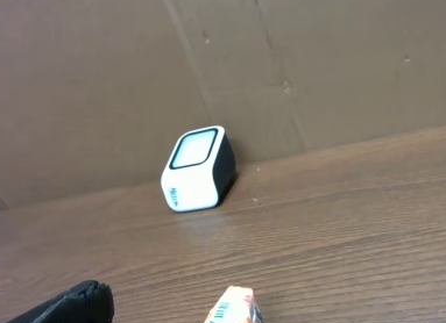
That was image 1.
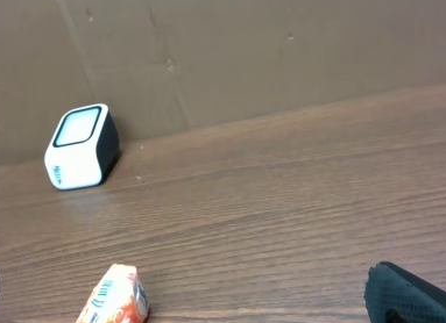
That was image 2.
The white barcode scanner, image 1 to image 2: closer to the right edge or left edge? Left edge.
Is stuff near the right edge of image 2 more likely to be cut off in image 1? Yes.
